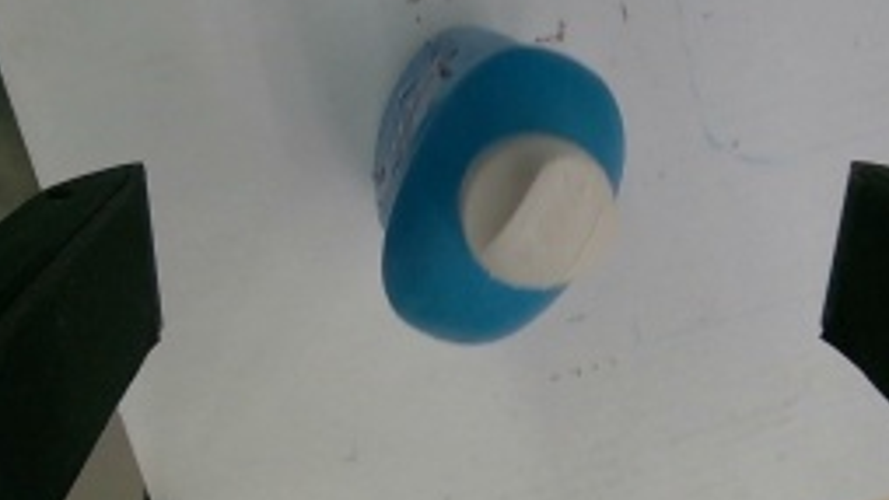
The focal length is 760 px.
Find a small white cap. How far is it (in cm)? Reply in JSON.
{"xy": [537, 187], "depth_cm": 16.4}
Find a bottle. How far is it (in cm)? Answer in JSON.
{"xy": [498, 155], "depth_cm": 17.0}
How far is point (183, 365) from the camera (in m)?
0.361
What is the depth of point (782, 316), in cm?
37.6
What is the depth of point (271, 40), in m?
0.338
